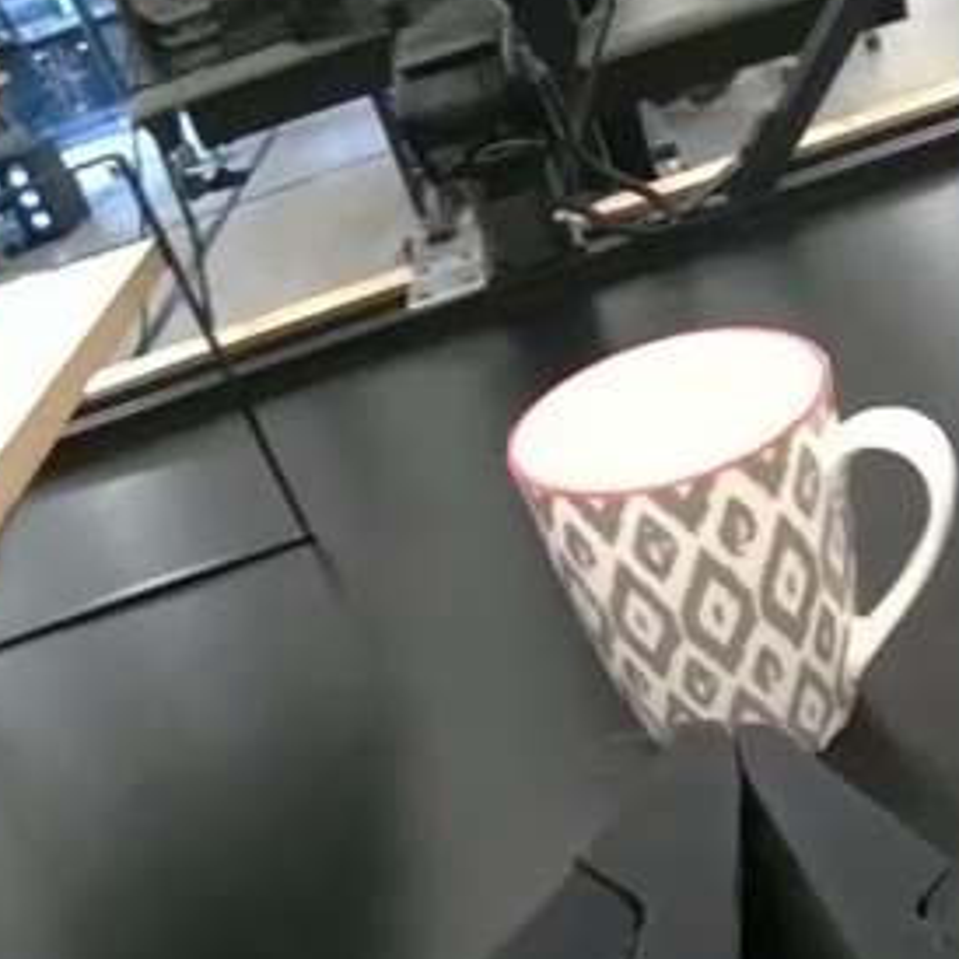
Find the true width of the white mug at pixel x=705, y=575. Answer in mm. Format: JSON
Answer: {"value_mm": 101}
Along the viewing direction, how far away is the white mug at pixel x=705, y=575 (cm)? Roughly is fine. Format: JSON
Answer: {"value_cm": 27}
